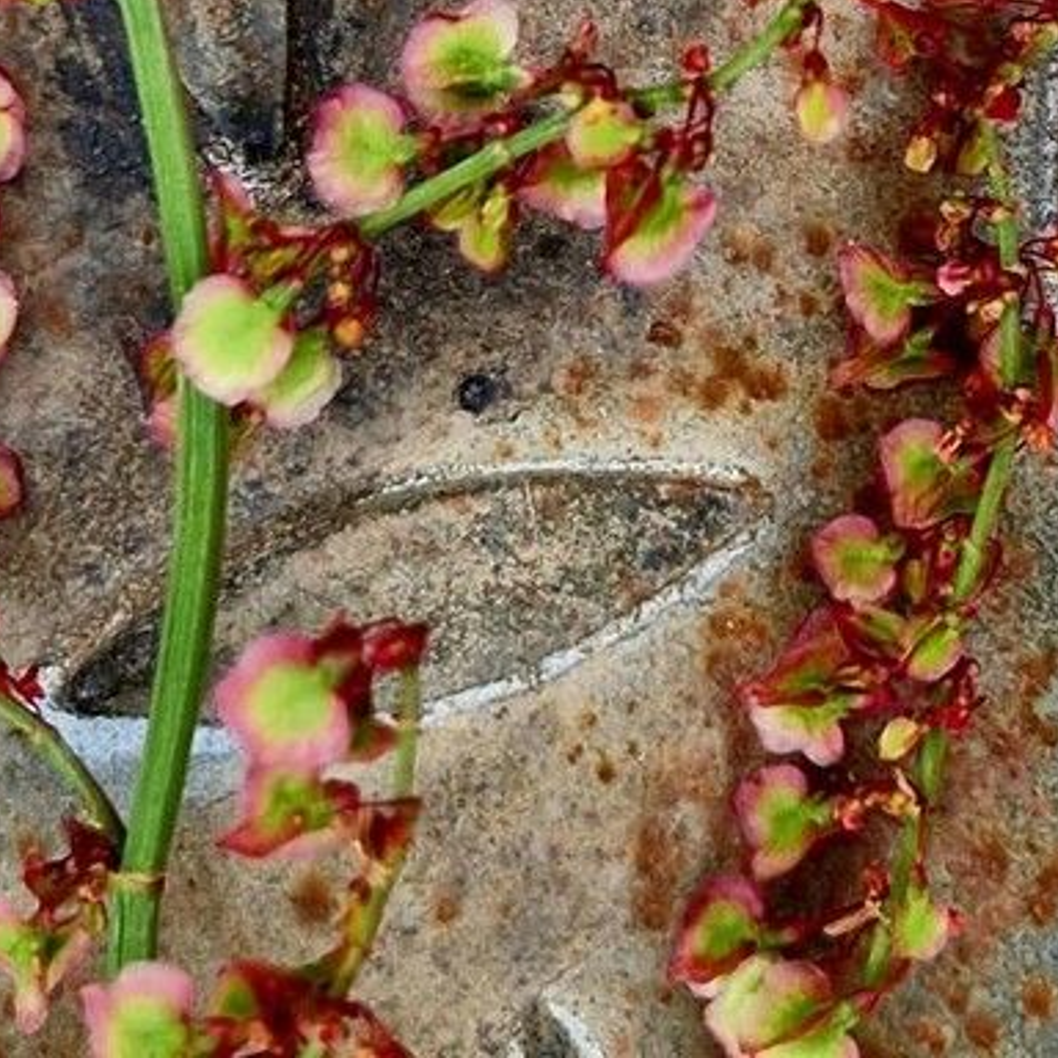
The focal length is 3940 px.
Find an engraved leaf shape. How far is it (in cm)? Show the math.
Location: (478, 571)
Opposite edges: (75, 676), (748, 522)
Apparent size = √((748 - 75)² + (676 - 522)²) = 690 px
Physical size ≈ 3.2 cm
Distance from the camera = focal length · physical size / apparent size = 3940 · 3.2 / 690 = 18.3 cm
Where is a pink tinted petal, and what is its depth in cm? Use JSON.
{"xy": [268, 712], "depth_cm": 15.3}
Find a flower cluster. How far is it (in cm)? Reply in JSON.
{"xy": [508, 158], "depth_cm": 15.9}
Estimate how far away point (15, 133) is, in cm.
17.4
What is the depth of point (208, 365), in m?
0.158
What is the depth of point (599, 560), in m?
0.181
